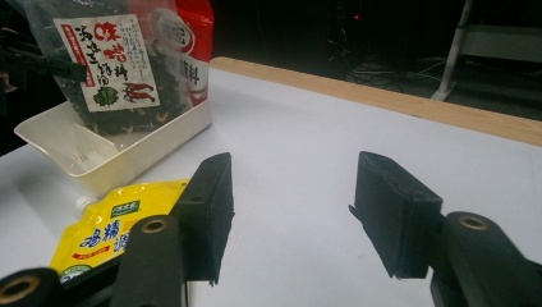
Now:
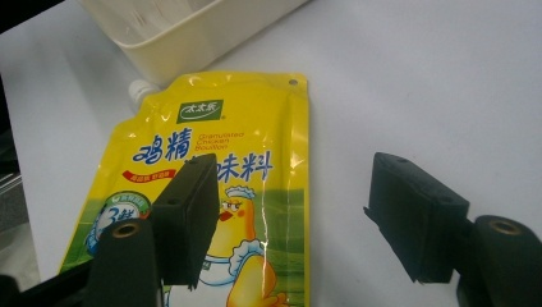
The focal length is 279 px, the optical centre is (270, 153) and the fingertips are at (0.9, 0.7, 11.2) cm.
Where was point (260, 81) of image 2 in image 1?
[163, 186]
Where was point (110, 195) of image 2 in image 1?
[64, 269]
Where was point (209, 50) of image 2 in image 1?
[131, 172]
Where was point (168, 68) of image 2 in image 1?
[103, 186]
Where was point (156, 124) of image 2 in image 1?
[96, 222]
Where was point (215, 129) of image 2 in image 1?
[135, 217]
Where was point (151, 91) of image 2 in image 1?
[92, 202]
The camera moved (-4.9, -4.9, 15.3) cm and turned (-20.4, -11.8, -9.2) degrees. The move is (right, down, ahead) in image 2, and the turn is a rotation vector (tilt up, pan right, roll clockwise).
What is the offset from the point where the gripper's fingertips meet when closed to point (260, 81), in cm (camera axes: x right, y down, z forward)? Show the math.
Same point in image 1: (163, 186)
Lens distortion: small
Corrected for the turn = (163, 186) rotated by (20.4, 11.8, 9.2) degrees = (227, 73)
Shift in x = 227 - 260 = -33 px
Pixels from centre = 227 - 270 = -43 px
Depth = (focal length * move right - pixels from centre * move ahead) / shift = (279 * (-4.9) - (-43) * 15.3) / (-33) = (-1367.1 - (-657.9)) / (-33) = -709.2 / (-33) = 21.5 cm
Right of the camera = (x - centre x) * depth / focal length = (260 - 270) * 21.5 / 279 = -0.8 cm
Down from the camera = (y - centre y) * depth / focal length = (81 - 153) * 21.5 / 279 = -5.5 cm
Offset = (right, down, depth) - fingertips = (-0.8, -5.5, 21.5) - (0.9, 0.7, 11.2) = (-1.7, -6.2, 10.3) cm
Would the fingertips close on that exact spot? no
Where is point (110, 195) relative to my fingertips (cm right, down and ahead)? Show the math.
Same point in image 1: (64, 269)
Lens distortion: small
Corrected for the turn = (64, 269) rotated by (20.4, 11.8, 9.2) degrees = (145, 133)
Shift in y = 133 - 195 = -62 px
Pixels from centre = 133 - 153 = -20 px
Depth = (focal length * move down - pixels from centre * move ahead) / shift = (279 * (-4.9) - (-20) * 15.3) / (-62) = (-1367.1 - (-306)) / (-62) = -1061.1 / (-62) = 17.1 cm
Right of the camera = (x - centre x) * depth / focal length = (110 - 270) * 17.1 / 279 = -9.8 cm
Down from the camera = (y - centre y) * depth / focal length = (195 - 153) * 17.1 / 279 = 2.6 cm
Offset = (right, down, depth) - fingertips = (-9.8, 2.6, 17.1) - (0.9, 0.7, 11.2) = (-10.7, 1.9, 5.9) cm
Would the fingertips close on that exact spot? no
